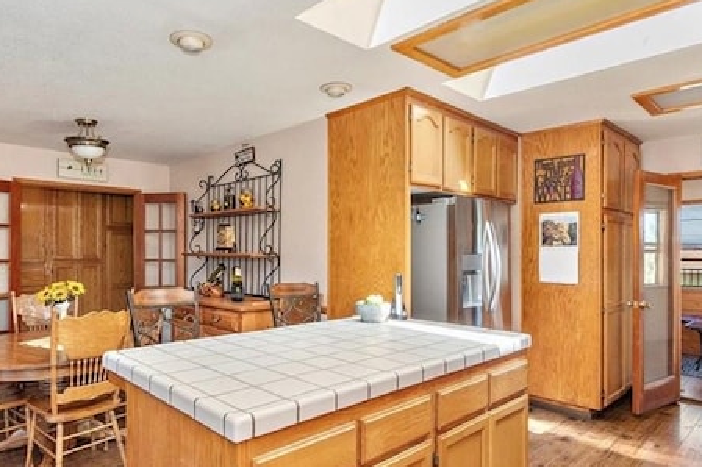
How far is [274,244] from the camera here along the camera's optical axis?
4.16m

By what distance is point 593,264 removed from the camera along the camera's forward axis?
3901 mm

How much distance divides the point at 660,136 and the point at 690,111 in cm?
80

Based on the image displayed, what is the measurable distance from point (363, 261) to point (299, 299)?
545 mm

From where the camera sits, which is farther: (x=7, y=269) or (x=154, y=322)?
(x=7, y=269)

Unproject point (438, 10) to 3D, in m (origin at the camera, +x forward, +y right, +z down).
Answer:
(2.14, 0.37, -0.98)

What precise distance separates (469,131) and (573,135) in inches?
36.8

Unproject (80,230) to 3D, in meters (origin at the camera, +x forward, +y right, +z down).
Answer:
(5.22, -3.23, -0.04)

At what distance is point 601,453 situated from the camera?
3.27 meters

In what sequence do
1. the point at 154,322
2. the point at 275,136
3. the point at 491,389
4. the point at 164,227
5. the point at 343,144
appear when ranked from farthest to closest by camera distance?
the point at 164,227
the point at 275,136
the point at 343,144
the point at 154,322
the point at 491,389

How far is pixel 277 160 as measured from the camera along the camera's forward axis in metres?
4.14

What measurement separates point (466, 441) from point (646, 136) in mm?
3623

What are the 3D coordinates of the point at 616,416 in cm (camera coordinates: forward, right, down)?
(402, 209, 147)

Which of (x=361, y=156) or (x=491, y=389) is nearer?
(x=491, y=389)

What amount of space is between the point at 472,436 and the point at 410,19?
1867 millimetres

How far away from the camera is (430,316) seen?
332cm

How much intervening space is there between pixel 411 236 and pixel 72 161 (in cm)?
370

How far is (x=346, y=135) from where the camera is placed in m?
3.50

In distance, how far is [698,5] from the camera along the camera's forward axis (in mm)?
2516

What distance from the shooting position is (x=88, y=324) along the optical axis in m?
2.36

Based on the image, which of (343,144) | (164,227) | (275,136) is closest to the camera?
(343,144)

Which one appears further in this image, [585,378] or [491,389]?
[585,378]

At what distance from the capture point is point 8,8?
72.8 inches
